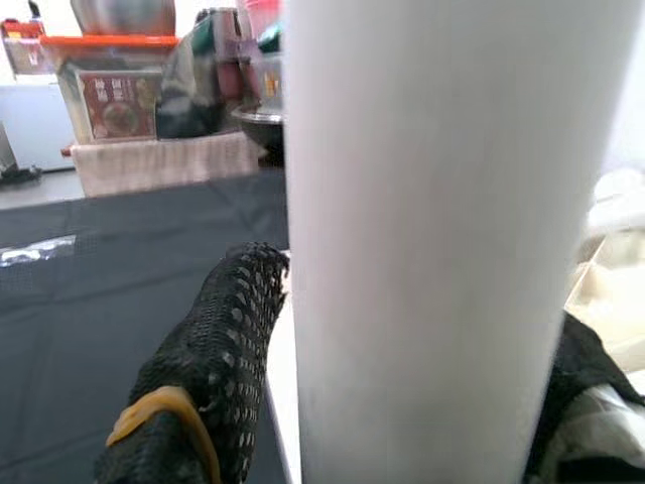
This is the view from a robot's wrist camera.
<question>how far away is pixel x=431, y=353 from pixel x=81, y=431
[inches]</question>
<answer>Approx. 12.2 in</answer>
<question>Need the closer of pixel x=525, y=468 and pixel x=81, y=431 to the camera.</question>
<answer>Pixel x=525, y=468</answer>
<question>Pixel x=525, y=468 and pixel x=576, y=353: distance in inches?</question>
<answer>Approx. 0.8 in</answer>
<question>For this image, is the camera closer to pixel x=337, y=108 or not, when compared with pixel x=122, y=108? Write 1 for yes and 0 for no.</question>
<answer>1</answer>
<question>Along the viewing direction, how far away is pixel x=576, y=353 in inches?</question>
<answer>Approx. 2.4 in</answer>
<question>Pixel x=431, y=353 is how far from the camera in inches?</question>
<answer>Approx. 2.2 in</answer>
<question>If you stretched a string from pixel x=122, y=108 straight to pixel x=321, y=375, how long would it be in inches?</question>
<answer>Approx. 51.0 in</answer>
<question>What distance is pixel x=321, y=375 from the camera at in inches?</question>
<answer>Approx. 2.4 in</answer>
